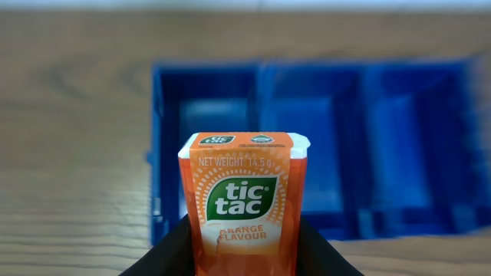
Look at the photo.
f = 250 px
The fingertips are 18.7 cm off the tabletop.
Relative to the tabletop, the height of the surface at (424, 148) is 3.1 cm.
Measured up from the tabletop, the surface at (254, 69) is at 7.7 cm.
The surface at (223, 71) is 7.5 cm above the tabletop.
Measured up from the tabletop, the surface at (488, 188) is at 8.2 cm.
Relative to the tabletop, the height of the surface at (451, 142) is 6.5 cm.
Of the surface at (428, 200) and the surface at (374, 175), the surface at (428, 200) is lower.
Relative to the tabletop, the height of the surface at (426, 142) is 3.5 cm.
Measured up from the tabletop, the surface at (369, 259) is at 0.0 cm.
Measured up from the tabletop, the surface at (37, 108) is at 0.0 cm.
